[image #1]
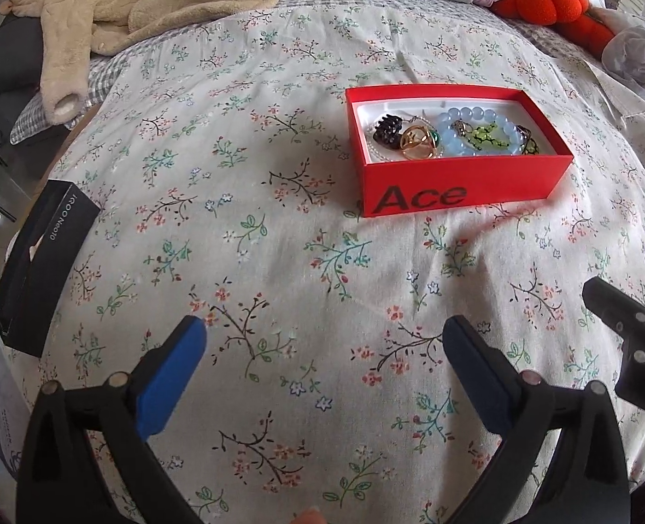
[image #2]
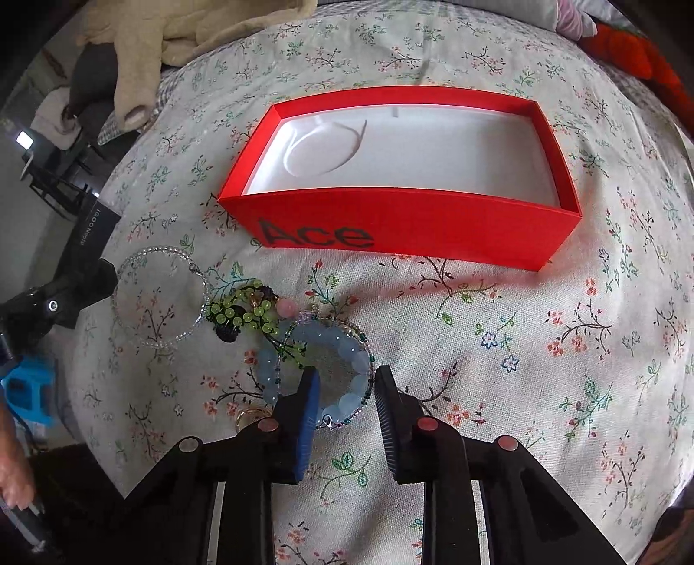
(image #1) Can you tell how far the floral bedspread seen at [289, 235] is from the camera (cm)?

20.6 centimeters.

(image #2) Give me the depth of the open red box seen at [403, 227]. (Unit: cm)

12.1 centimeters.

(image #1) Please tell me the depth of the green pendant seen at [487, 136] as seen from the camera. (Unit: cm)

17.9 centimeters.

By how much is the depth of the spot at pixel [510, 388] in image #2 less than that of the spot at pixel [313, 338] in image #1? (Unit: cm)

5.5 centimeters.

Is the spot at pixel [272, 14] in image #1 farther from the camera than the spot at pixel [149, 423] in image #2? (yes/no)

Yes.

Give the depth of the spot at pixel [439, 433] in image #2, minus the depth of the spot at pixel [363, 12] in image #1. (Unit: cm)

-25.3 centimeters.

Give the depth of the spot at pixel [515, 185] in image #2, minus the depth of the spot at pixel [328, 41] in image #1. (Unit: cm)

-23.4 centimeters.

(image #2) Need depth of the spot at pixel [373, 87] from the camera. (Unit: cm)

12.4 centimeters.

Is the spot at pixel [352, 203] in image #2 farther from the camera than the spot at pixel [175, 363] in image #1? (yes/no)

Yes.

